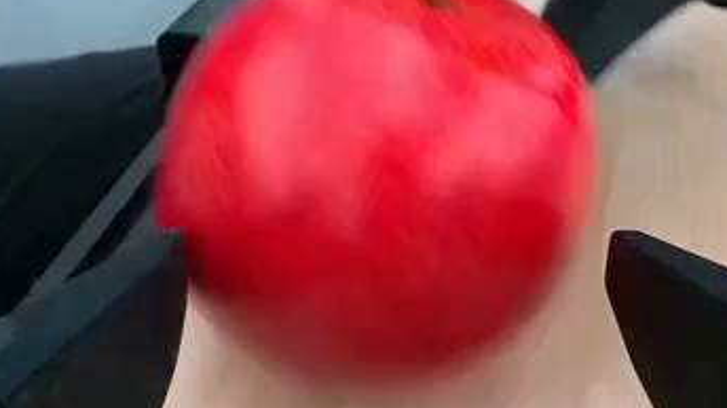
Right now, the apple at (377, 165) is 2.1 cm from the gripper tips.
